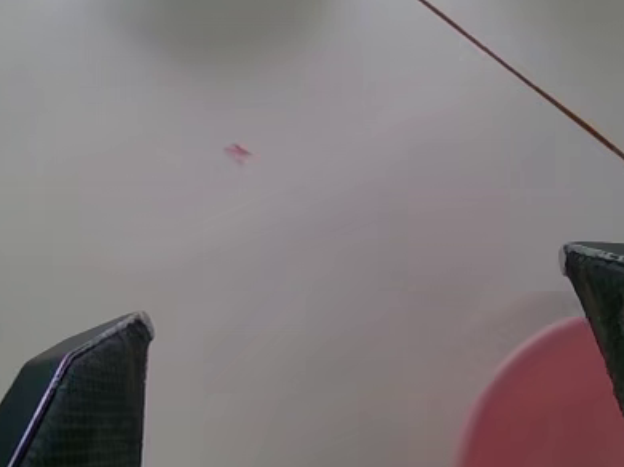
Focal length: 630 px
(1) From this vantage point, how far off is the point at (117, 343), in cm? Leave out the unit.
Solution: 9.0
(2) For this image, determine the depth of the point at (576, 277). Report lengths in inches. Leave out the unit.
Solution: 4.1
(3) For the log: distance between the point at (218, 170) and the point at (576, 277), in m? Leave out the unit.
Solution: 0.196
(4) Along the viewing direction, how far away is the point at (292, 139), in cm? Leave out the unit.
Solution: 29.1
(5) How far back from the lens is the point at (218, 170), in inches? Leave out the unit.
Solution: 10.9
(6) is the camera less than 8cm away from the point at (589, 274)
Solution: No.
